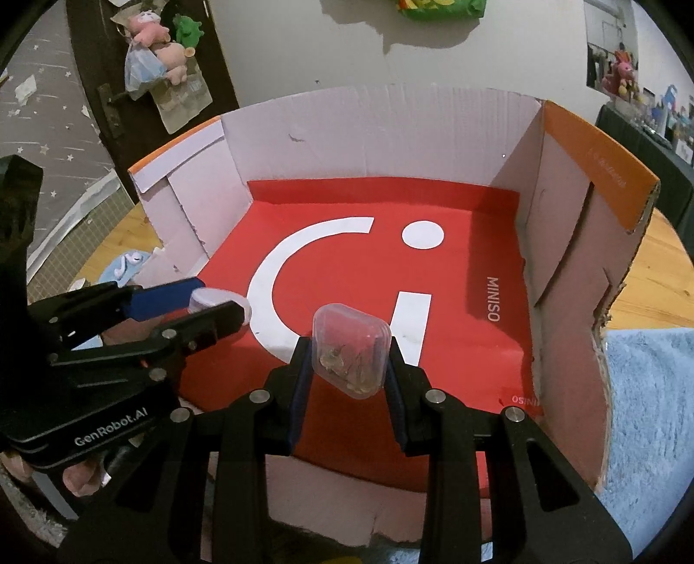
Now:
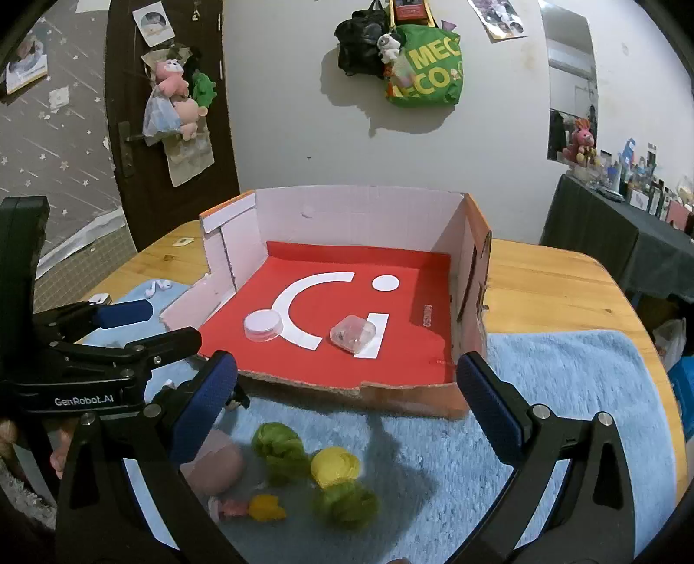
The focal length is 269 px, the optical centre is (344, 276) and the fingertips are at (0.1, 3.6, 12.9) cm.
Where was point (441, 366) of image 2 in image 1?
[519, 409]
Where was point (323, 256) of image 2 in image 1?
[328, 194]
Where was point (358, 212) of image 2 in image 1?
[374, 126]
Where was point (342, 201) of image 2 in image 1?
[347, 110]
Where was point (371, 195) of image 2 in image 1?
[392, 100]
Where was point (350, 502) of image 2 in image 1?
out of view
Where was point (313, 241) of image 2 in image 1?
[312, 175]
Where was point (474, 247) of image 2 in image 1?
[588, 191]
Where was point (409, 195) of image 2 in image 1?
[455, 96]
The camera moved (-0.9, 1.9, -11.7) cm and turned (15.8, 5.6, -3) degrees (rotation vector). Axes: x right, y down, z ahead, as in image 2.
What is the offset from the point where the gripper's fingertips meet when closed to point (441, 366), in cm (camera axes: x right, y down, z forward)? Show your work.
Same point in image 1: (519, 409)
Lens distortion: too large to triangulate
Estimated depth: about 20.1 cm
Right of the camera: about 7.9 cm
Down from the camera: about 7.3 cm
Offset = (right, down, depth) - fingertips = (7.9, 7.3, 20.1) - (0.1, 3.6, 12.9) = (7.8, 3.7, 7.2) cm
Between the fingers? no
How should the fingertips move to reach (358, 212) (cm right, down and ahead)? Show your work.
Same point in image 1: (374, 126)
Lens distortion: too large to triangulate
Estimated depth: about 32.8 cm
Right of the camera: about 1.8 cm
Down from the camera: about -8.0 cm
Offset = (right, down, depth) - fingertips = (1.8, -8.0, 32.8) - (0.1, 3.6, 12.9) = (1.7, -11.6, 19.9) cm
Between the fingers? no
